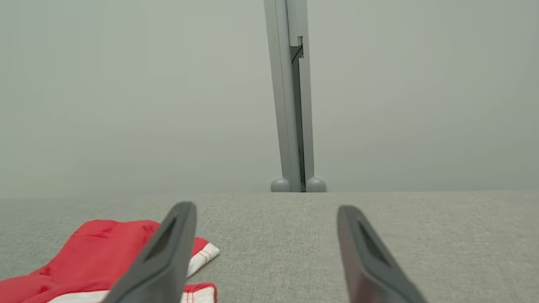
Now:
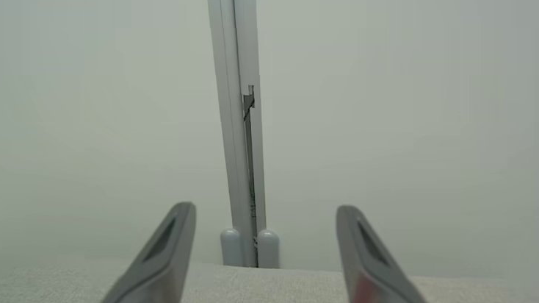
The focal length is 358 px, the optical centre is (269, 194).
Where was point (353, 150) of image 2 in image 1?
[397, 94]
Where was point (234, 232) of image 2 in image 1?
[284, 182]
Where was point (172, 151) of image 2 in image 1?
[225, 106]
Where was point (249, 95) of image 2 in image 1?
[298, 46]
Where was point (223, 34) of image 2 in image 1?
out of view
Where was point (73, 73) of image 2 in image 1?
[134, 36]
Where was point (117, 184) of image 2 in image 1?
[173, 141]
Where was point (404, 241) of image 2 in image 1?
[447, 182]
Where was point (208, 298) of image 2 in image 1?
[287, 206]
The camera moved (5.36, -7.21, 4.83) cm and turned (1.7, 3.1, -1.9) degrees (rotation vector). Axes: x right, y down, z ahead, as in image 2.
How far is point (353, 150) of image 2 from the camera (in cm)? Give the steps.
Same point in image 1: (397, 94)
Lens distortion: small
Without the rotation = (397, 94) rotated by (-1.7, -3.1, 1.9) degrees = (378, 111)
Parallax in y = 111 - 150 = -39 px
Pixels from centre = 111 - 194 = -83 px
Depth = (focal length * move down - pixels from centre * move ahead) / parallax = (358 * (-7.21) - (-83) * 4.83) / (-39) = (-2581.18 - (-400.89)) / (-39) = -2180.29 / (-39) = 55.9 cm
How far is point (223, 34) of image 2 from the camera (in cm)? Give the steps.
Same point in image 1: out of view, so can't triangulate
Depth ~ 51.0 cm
